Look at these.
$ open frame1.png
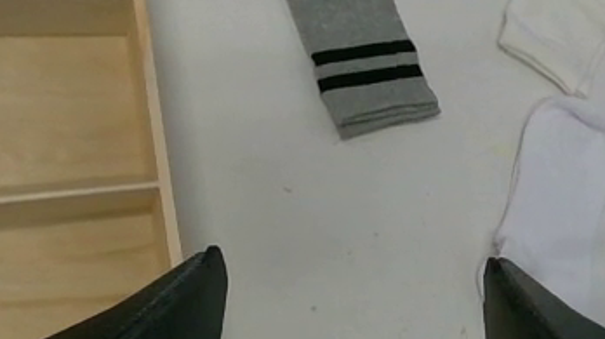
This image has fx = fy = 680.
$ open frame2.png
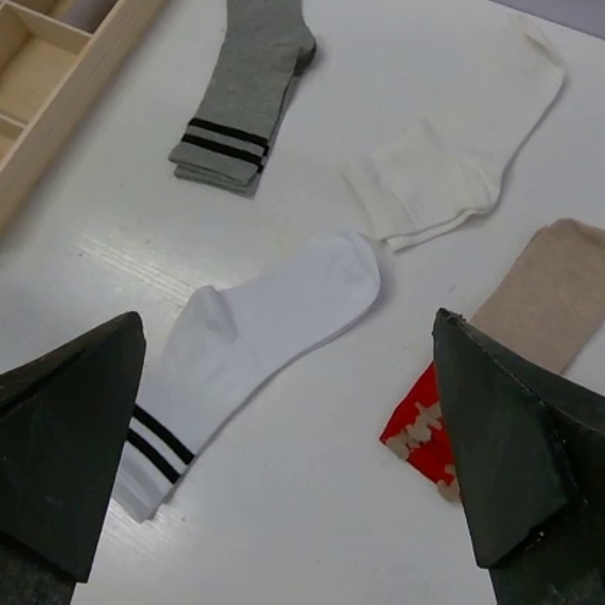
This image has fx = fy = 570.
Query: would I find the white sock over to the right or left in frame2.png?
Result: Right
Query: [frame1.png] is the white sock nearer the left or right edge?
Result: Right
